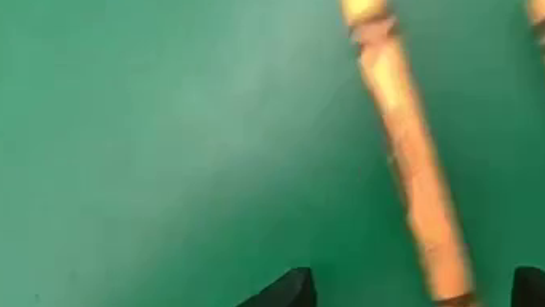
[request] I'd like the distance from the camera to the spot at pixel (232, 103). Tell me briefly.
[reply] Depth: 11.1 cm.
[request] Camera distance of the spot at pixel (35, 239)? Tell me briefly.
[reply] Looks like 11.4 cm.
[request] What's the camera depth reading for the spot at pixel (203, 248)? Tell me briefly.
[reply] About 11.2 cm.
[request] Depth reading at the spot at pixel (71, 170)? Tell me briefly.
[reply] Approximately 11.3 cm.
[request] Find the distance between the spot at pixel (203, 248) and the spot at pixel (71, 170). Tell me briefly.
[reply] I'd say 3.1 cm.
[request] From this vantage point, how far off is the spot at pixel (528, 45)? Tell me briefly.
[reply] 10.5 cm, roughly.
